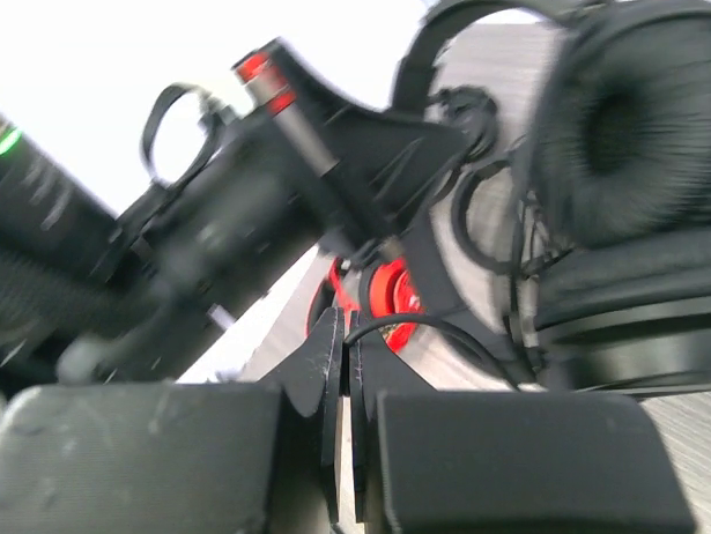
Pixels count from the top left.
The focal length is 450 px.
the point at (526,471)/the point at (638,223) farther from lens ... the point at (638,223)
the point at (94,62) z distance from camera ... 51.8 cm
the point at (686,283) distance to camera ... 9.7 cm
direct distance the point at (59,35)–the point at (526,471) ... 62.8 cm
